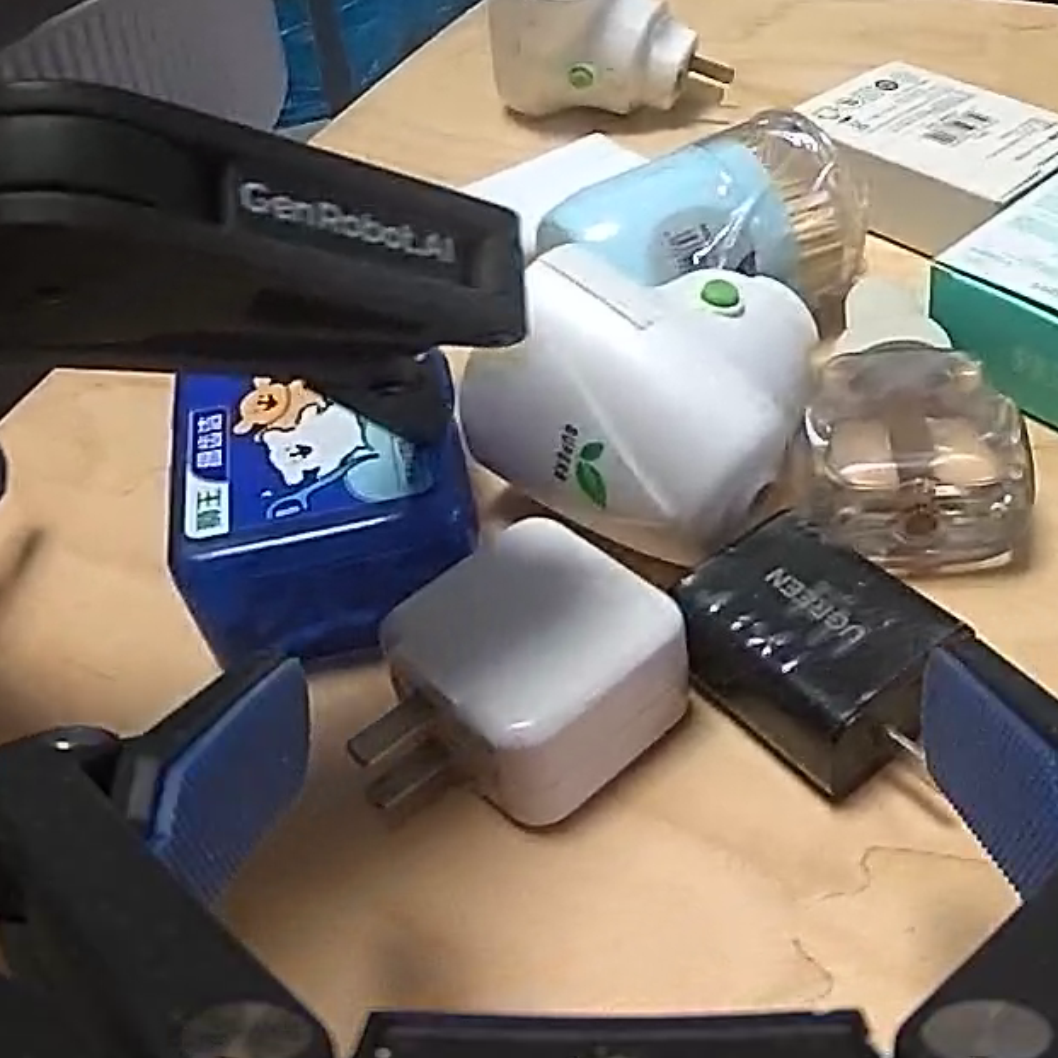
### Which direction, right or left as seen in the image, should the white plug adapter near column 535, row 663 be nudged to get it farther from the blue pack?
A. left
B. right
B

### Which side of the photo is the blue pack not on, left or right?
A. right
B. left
A

